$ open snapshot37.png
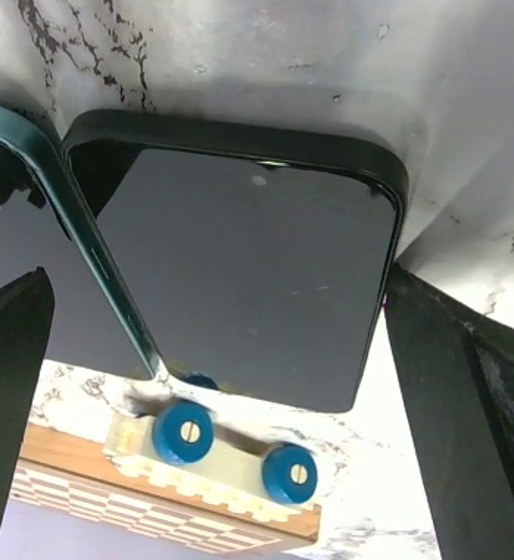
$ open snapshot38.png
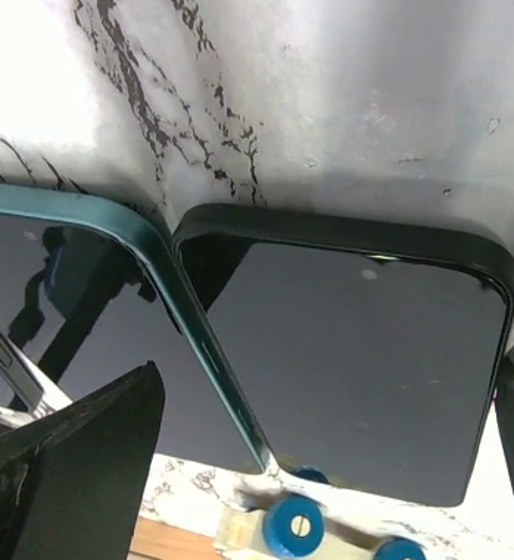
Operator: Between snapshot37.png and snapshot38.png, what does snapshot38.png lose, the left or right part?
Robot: right
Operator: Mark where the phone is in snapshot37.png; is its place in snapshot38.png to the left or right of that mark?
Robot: right
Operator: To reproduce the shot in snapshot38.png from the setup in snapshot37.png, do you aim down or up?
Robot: up
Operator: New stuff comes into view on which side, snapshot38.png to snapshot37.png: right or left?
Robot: right
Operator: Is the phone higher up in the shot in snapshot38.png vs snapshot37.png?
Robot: no
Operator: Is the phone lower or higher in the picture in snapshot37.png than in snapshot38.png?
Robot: higher
